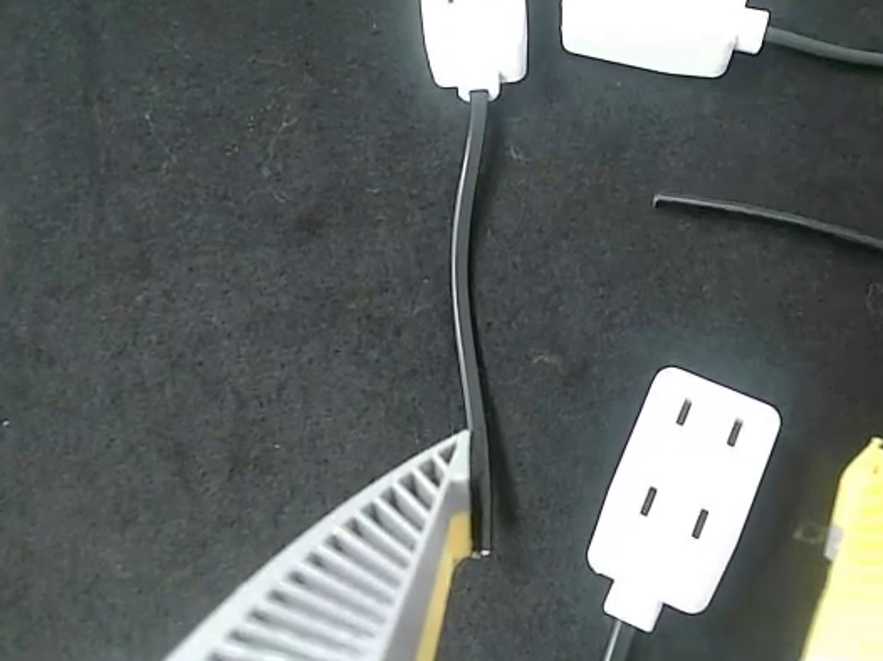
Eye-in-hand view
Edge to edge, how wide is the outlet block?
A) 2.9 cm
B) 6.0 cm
A) 2.9 cm
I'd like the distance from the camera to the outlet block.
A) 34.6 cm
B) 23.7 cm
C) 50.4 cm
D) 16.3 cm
D) 16.3 cm
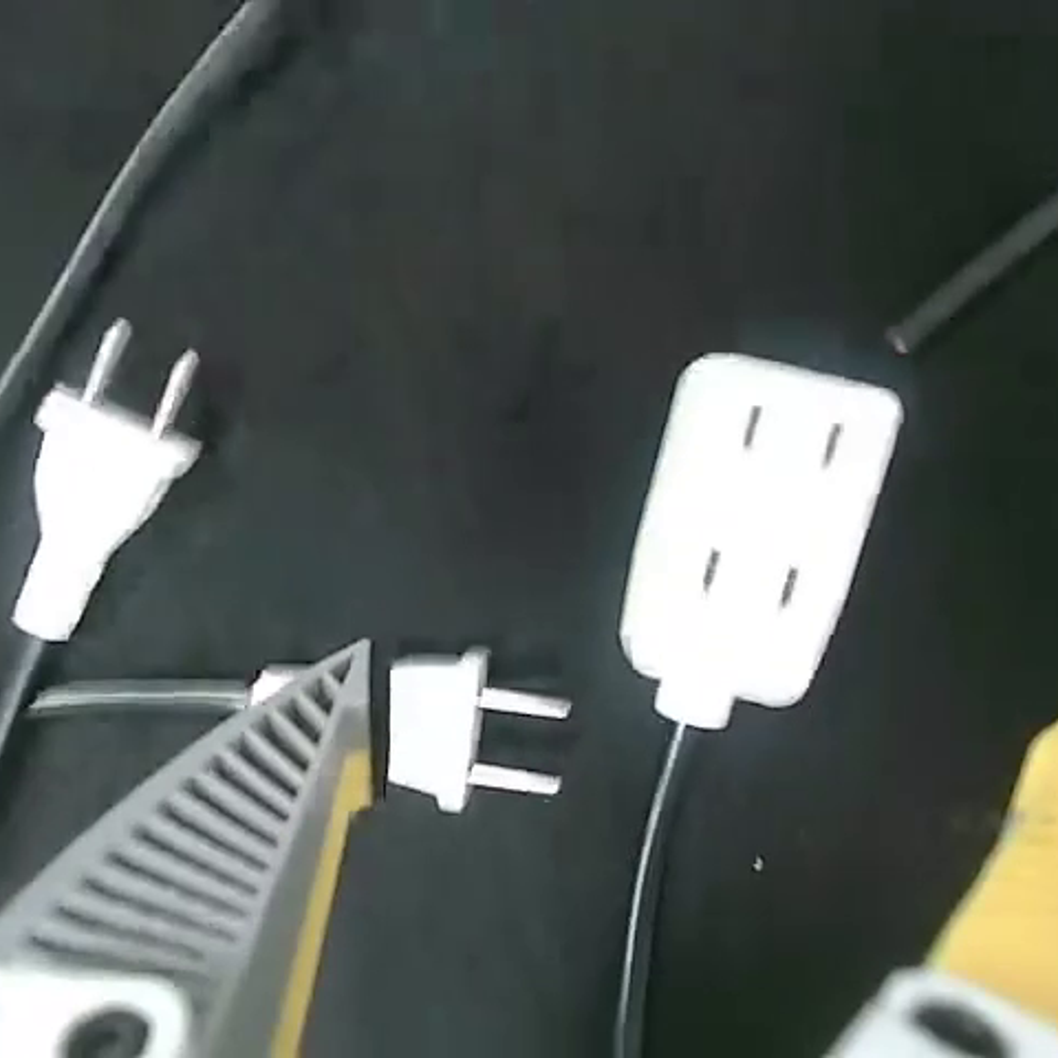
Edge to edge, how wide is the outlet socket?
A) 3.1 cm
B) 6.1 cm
A) 3.1 cm
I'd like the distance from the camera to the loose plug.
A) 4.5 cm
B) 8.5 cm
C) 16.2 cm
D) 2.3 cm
C) 16.2 cm
